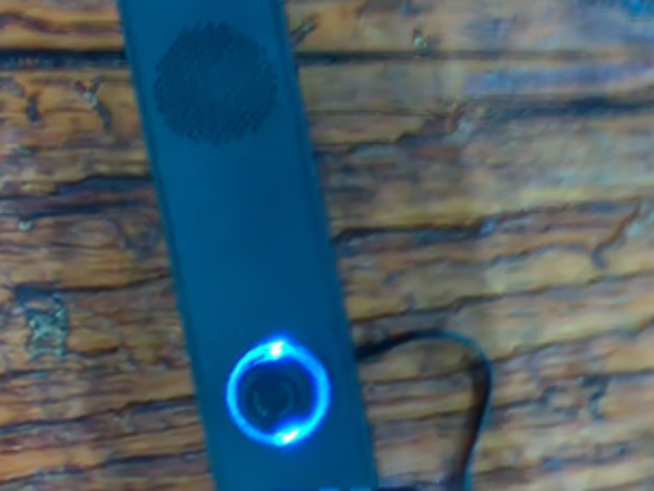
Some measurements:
Weighing pixel column 226, row 371 against pixel column 11, row 5 for camera distance, the nearer is pixel column 226, row 371.
